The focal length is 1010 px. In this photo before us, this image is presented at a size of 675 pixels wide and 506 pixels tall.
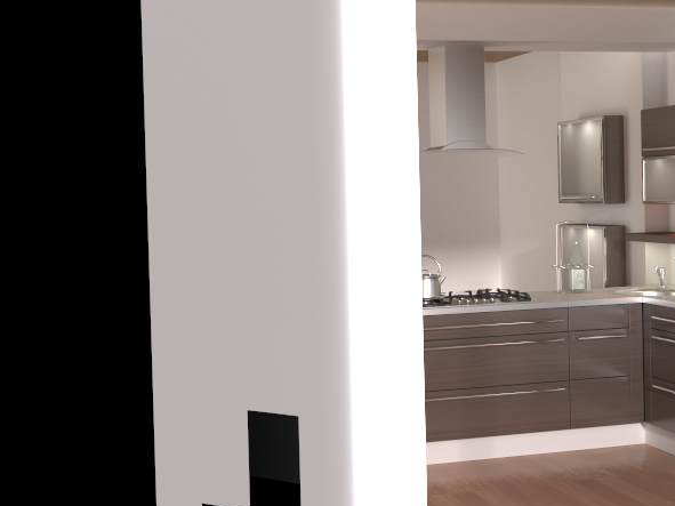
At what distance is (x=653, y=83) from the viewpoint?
6779 mm

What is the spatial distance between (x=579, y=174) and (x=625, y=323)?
1481 mm

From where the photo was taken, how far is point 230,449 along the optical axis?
2.01 m

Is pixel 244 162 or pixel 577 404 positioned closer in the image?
pixel 244 162

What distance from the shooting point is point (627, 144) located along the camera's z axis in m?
6.95

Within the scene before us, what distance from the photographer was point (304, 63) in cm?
201

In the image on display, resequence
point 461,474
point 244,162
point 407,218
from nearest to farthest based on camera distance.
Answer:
point 244,162
point 407,218
point 461,474

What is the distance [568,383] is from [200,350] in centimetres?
441

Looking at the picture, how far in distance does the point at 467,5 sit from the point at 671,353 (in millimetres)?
2312

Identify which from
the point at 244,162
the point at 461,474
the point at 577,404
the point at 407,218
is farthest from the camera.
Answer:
the point at 577,404

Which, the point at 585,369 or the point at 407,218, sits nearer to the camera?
the point at 407,218

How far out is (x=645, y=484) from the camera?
5.45 meters

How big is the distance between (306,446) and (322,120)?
2.16ft

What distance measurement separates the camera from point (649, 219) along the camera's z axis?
22.4 feet

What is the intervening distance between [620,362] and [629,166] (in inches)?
59.0

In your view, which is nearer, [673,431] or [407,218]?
[407,218]

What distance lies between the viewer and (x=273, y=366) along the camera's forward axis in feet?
6.66

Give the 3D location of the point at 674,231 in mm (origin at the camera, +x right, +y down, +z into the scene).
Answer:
(2201, -145, 6758)

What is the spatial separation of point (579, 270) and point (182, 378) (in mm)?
4800

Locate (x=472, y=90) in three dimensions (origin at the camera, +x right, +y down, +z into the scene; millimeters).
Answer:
(785, -949, 5940)

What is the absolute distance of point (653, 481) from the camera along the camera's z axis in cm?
551

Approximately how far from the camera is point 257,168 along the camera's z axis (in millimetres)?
1999

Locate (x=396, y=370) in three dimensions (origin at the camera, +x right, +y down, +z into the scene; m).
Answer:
(0.12, 0.24, 2.13)
